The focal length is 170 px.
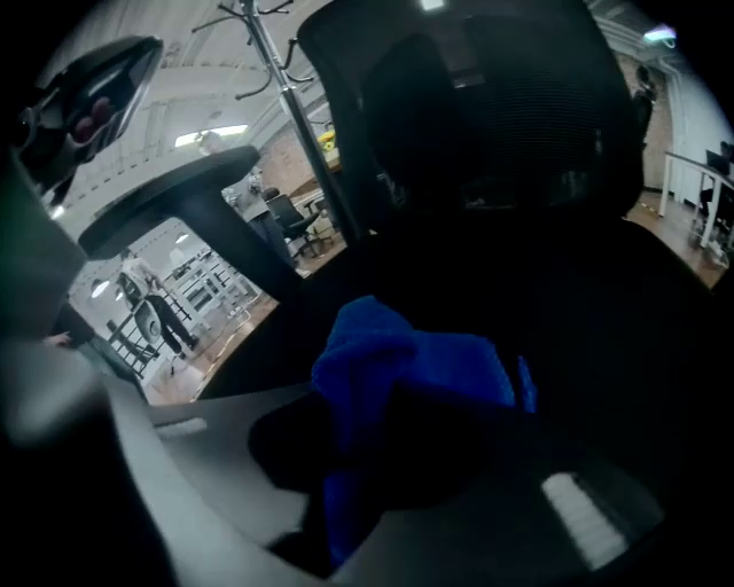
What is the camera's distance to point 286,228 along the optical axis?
2131 millimetres

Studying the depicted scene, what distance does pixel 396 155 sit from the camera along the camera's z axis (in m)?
0.203

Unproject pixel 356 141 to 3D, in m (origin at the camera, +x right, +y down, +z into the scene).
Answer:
(-0.019, -0.220, 0.207)

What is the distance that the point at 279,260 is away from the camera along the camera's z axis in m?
0.242

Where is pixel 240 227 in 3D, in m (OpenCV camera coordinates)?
(-0.173, -0.086, 0.194)

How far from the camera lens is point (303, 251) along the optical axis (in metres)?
2.460

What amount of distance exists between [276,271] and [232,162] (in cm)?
16.0

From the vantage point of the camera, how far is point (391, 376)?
0.080m

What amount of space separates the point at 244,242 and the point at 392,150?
0.783 feet

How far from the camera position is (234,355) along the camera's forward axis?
0.586 ft

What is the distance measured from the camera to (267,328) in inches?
8.14

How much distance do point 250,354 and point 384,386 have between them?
0.189m

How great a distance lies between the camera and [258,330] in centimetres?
20.3

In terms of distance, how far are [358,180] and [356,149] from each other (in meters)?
0.051

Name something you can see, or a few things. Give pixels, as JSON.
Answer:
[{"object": "cloth", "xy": [401, 368]}]
